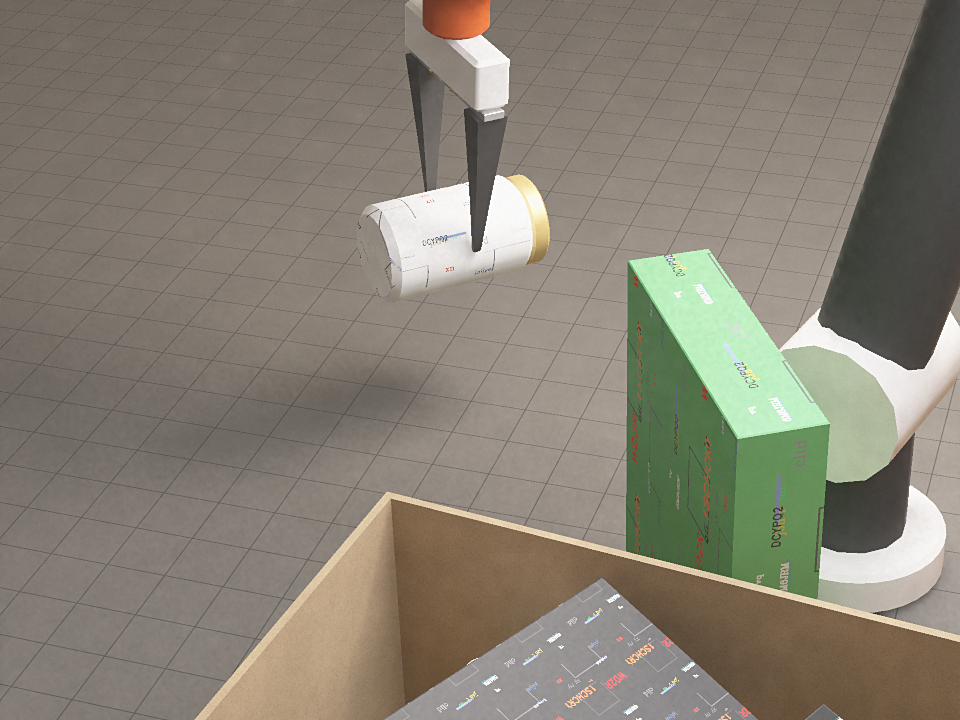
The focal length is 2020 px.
Could you estimate how far the jar seen at (441, 242) is from the camera? I need it in m. No need to be exact. Format: JSON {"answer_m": 1.5}
Depth of the box seen at (718, 433) from the viewer? I need it in m. No need to be exact. Format: JSON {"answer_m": 1.2}
Could you estimate how far the surface at (911, 18) is from the camera? I need it in m. No need to be exact. Format: JSON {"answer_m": 2.4}
